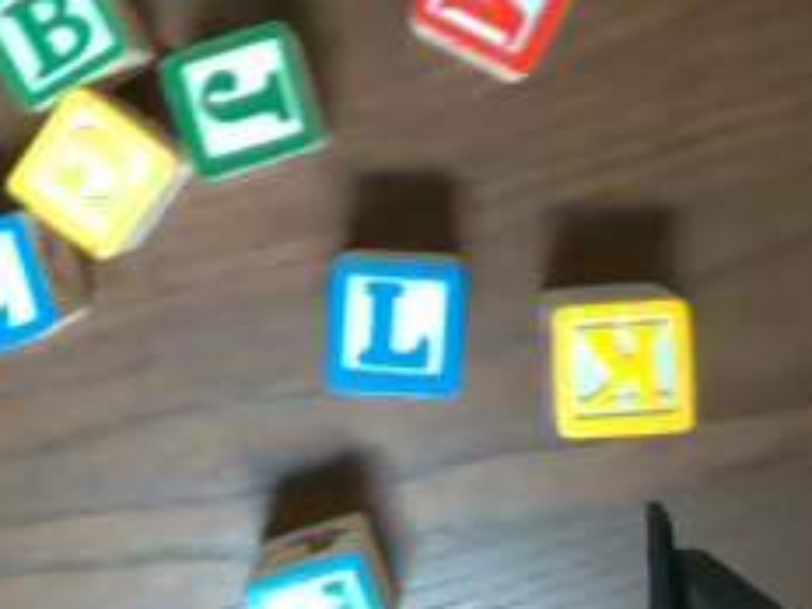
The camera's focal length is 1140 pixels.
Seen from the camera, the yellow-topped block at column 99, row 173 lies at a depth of 26 centimeters.
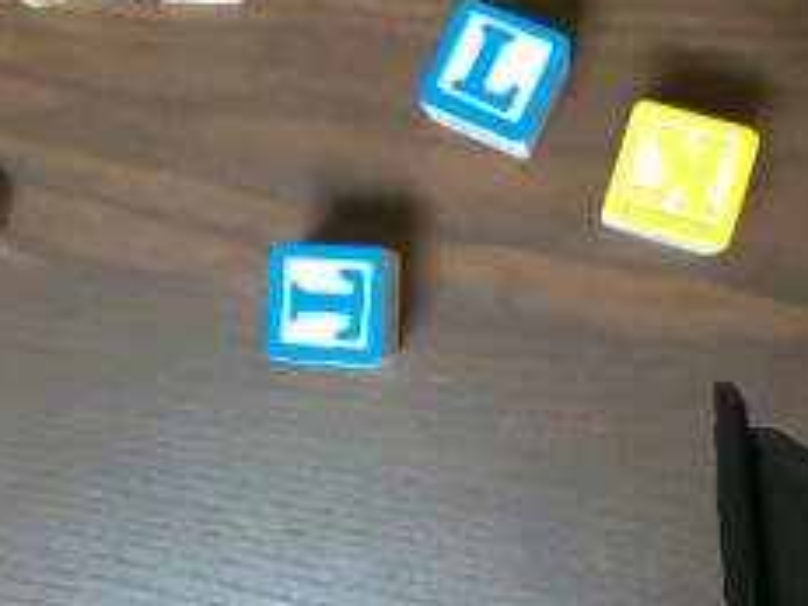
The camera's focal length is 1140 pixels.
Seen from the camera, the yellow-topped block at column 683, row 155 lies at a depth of 27 centimeters.
